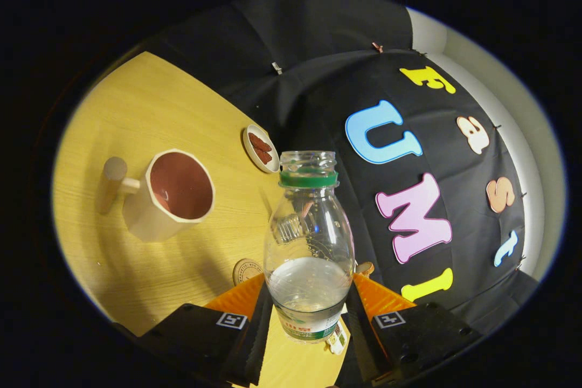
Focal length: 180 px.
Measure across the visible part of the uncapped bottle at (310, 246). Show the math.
Real span ≈ 5.2 cm
Opposite edges: (265, 246), (353, 246)
Apparent span = 353 - 265 = 88 px
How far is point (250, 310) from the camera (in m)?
0.080
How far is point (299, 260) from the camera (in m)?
0.091
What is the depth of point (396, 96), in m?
0.657
